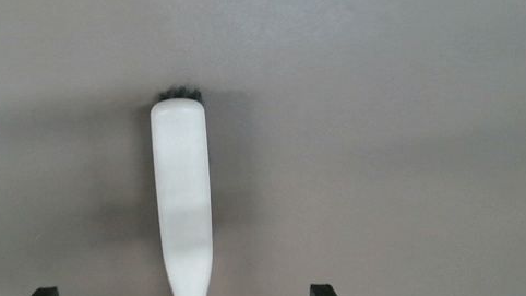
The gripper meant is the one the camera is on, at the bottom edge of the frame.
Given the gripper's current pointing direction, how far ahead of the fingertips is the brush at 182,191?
5.9 in.
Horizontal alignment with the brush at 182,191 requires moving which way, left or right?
Left.
